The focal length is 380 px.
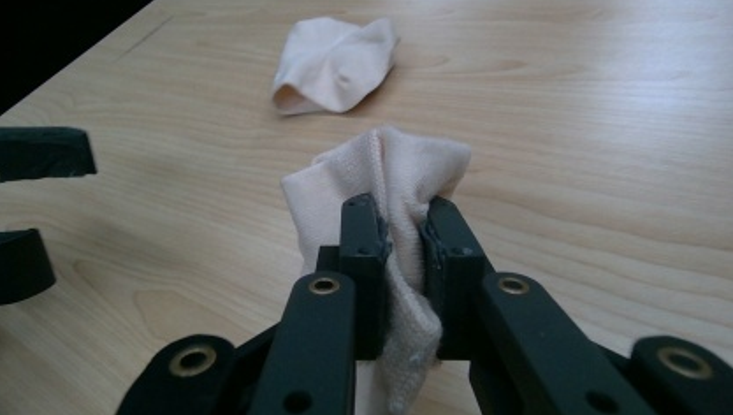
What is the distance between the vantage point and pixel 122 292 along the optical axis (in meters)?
0.208

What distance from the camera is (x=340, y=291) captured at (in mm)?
70

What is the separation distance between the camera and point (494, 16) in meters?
0.282

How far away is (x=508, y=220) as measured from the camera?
179 mm

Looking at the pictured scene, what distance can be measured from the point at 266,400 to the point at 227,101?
11.42 inches

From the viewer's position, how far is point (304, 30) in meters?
0.283

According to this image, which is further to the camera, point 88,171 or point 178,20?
point 178,20

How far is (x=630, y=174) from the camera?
0.178m

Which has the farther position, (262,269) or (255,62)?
(255,62)

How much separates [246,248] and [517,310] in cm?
16.7

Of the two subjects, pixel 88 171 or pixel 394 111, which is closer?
pixel 88 171

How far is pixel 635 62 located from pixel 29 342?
37.2 centimetres

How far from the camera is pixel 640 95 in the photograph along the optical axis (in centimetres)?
20.5

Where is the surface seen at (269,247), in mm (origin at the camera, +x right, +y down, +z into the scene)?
(-51, 21, 203)

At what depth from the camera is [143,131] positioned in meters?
0.302

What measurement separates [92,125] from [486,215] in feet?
1.100

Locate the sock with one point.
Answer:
(389, 197)

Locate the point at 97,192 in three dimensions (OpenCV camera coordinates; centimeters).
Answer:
(-19.0, -1.1, 26.8)
